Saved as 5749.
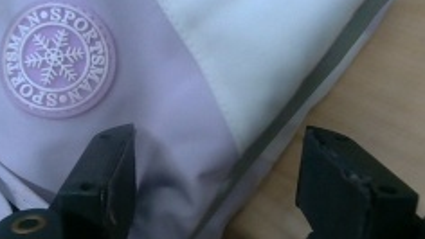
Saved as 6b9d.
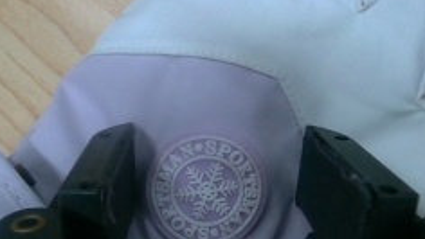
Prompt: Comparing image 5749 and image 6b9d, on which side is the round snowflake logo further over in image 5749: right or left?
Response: left

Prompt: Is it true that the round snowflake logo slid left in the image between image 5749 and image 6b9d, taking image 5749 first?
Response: no

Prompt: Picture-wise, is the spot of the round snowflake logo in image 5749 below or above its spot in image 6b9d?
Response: above

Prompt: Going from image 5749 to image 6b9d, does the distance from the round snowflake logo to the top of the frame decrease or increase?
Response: increase

